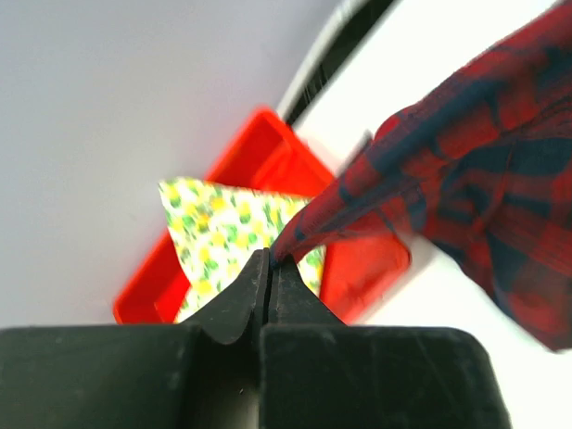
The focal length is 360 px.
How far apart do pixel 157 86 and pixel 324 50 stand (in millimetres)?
259

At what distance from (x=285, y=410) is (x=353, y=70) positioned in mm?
530

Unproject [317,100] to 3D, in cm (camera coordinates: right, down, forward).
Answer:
(4.7, -16.8, 53.5)

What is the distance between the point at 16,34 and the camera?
0.304 m

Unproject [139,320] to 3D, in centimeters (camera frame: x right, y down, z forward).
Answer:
(-25.4, 18.4, 62.6)

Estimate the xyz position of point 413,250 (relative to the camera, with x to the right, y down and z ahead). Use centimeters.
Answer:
(15.4, 4.4, 43.4)

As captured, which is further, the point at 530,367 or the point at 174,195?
the point at 174,195

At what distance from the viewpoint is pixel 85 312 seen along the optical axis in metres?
0.604

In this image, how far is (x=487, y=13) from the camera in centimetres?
41.7

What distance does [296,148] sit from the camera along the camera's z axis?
454 mm

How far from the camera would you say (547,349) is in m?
0.351

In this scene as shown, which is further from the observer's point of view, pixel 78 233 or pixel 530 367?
pixel 78 233

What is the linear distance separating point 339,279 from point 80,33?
15.35 inches

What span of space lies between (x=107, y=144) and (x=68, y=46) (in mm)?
121

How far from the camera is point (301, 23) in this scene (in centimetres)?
50.7

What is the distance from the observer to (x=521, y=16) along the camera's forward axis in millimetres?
397

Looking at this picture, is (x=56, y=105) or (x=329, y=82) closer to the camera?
(x=56, y=105)

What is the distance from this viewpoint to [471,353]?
1.29 inches

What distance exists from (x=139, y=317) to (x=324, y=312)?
62.5 centimetres

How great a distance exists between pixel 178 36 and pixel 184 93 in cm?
7.2

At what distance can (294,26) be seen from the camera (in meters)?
0.501
